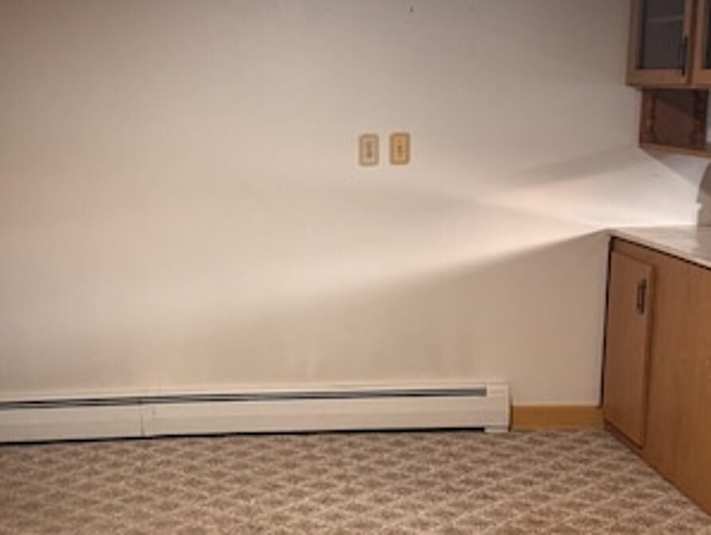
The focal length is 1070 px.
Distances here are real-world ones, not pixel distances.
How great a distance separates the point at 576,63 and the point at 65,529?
9.00ft

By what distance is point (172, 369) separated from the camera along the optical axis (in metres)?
4.48

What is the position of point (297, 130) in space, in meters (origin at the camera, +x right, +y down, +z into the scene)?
(-0.24, -0.56, 4.42)

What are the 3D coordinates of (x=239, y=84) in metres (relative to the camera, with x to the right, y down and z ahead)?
(-0.47, -0.74, 4.35)

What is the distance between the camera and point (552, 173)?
4.60 meters

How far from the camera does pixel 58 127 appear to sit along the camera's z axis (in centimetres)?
425

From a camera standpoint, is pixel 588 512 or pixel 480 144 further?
pixel 480 144

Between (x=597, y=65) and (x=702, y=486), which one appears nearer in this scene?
(x=702, y=486)

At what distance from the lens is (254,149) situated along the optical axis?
14.4ft

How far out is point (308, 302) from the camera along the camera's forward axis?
4.53 meters

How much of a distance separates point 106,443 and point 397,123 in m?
1.79

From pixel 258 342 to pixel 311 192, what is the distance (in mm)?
671

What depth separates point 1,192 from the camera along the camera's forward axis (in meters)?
4.25

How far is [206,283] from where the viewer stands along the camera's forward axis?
444 cm

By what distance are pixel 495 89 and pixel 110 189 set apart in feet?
5.36

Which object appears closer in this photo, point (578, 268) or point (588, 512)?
point (588, 512)

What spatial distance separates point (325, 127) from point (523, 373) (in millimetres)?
1363

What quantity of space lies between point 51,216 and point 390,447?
167 cm

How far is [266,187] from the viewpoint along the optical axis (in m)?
4.43

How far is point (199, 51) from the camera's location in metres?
4.30

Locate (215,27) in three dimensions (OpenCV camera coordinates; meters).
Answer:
(-0.56, -0.96, 4.30)
